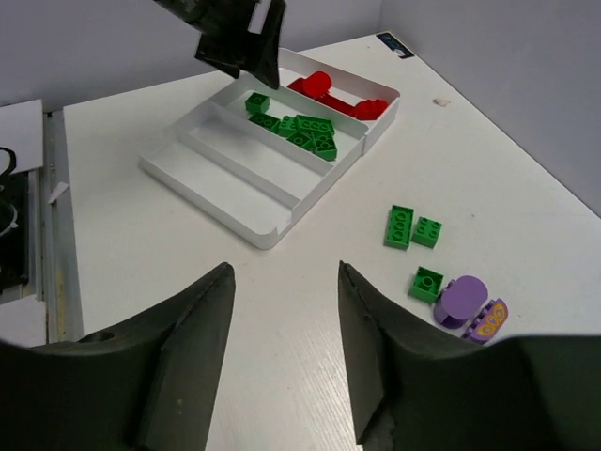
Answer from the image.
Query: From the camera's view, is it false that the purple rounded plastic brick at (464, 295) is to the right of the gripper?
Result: No
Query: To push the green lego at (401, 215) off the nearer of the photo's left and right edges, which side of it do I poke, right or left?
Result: Left
